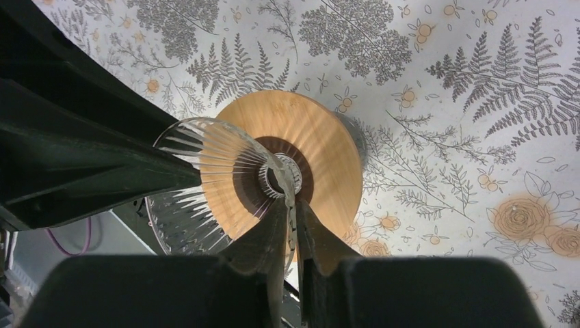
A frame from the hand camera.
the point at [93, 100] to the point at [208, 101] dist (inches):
9.5
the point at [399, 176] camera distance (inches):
12.1
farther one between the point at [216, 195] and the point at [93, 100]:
point at [216, 195]
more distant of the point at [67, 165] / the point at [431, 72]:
point at [431, 72]
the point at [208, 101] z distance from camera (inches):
14.9
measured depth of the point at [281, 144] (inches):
7.6
